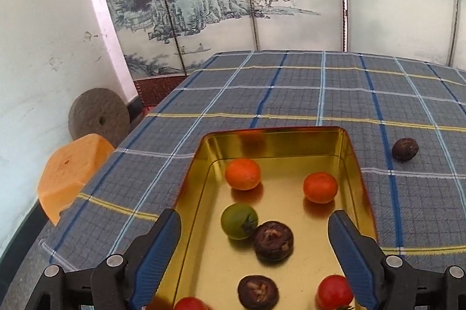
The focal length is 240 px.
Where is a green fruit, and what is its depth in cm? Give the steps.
Pixel: (239, 220)
Edges: (228, 206), (250, 236)
Span in pixels = sqrt((250 - 228)^2 + (236 - 206)^2) = 37 px
Actual span ≈ 3.5 cm
Depth = focal length * actual span / span in pixels = 240 * 3.5 / 37 = 22.7 cm
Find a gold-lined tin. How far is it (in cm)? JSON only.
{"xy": [351, 158], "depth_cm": 24.3}
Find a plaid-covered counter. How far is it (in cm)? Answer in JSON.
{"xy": [291, 87], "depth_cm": 46.4}
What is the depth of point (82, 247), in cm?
23.4
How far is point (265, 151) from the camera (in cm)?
30.8
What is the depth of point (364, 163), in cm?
28.6
